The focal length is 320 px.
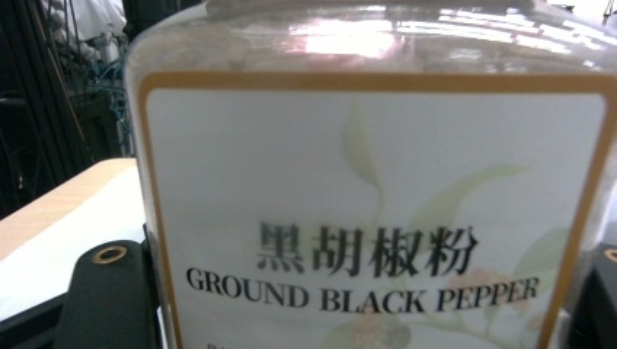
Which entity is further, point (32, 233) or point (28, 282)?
point (32, 233)

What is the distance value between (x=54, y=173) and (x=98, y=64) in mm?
1193

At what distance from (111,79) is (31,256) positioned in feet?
6.440

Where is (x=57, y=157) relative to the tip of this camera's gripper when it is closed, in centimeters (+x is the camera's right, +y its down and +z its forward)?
(-79.9, -6.2, 87.1)

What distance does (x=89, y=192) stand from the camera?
359 millimetres

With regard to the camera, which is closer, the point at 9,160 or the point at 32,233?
the point at 32,233

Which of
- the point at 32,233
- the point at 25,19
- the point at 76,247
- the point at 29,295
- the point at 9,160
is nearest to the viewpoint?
the point at 29,295

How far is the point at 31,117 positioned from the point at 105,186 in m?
0.848

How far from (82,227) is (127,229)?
4.3cm

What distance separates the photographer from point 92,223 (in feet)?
0.944

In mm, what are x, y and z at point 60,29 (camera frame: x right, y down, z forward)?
(-1521, -891, 1920)

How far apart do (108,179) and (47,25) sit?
2.781ft

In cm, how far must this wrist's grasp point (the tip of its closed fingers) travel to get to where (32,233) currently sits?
30.6

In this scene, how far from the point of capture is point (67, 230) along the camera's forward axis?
0.275 m

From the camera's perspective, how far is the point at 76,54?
196.0 cm

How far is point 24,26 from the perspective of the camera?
86.3cm

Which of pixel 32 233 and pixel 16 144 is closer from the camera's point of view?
pixel 32 233

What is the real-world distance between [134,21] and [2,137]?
4.286 feet

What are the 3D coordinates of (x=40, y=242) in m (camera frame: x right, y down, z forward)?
(-0.222, 0.055, 0.258)

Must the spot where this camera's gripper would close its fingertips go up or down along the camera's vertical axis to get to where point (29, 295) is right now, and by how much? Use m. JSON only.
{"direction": "down", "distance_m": 0.071}

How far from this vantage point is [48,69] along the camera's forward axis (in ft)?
2.990

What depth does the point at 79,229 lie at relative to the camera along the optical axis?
10.92 inches

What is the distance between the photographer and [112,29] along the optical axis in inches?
84.54

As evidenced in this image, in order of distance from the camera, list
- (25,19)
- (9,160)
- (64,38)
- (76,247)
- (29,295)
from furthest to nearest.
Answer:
(64,38), (9,160), (25,19), (76,247), (29,295)

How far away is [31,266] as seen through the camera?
9.09 inches

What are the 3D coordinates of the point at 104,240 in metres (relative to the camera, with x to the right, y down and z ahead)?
(-0.171, 0.055, 0.262)
